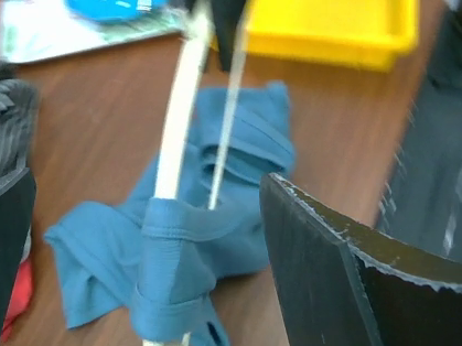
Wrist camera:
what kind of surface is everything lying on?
it's a brown, wood-look tabletop.

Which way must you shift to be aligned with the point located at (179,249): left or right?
right

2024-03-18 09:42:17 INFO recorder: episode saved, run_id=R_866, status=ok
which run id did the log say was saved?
R_866

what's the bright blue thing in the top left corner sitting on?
something flat, white and pale green

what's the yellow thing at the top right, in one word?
tray

